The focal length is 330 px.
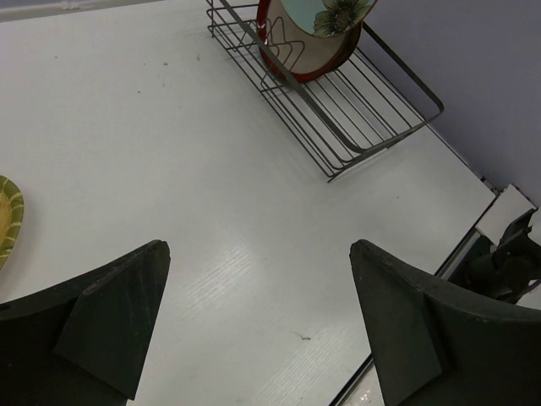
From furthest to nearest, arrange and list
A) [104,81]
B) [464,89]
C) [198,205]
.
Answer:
[464,89], [104,81], [198,205]

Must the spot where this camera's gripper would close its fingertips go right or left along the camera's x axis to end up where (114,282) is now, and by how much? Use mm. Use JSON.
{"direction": "left", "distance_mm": 42}

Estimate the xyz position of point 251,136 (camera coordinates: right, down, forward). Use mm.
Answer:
(-35, -115, 535)

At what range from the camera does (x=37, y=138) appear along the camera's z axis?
0.418m

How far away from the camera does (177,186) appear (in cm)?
44.9

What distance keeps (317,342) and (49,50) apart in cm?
56.5

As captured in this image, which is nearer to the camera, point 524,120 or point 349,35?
point 349,35

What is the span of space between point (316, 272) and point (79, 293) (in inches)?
15.41

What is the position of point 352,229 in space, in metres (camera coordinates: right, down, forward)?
(0.123, 0.034, 0.510)

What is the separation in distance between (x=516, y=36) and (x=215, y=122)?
558 millimetres

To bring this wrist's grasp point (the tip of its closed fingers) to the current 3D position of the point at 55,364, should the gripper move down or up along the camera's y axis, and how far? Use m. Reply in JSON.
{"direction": "down", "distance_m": 0.018}

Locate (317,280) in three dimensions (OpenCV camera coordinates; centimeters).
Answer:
(6.0, 9.8, 44.9)

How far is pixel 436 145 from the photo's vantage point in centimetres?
69.0

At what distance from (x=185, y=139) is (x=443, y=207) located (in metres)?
0.468

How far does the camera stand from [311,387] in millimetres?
380

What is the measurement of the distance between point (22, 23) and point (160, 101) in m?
0.235

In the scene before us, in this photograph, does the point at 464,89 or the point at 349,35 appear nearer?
the point at 349,35

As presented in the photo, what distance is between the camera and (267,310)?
1.336 ft

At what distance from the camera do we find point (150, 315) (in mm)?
127

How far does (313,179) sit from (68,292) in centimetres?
46.7

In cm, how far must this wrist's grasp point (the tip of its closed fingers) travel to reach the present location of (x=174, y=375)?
26.8

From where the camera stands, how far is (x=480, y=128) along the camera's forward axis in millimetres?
695

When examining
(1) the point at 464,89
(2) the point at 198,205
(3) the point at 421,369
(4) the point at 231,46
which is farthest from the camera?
(1) the point at 464,89

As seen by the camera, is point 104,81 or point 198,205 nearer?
point 198,205

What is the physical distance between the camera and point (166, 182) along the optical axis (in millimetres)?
447

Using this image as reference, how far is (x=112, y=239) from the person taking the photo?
0.388 meters

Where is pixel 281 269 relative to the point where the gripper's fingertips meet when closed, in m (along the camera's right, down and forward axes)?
(0.018, 0.065, 0.291)
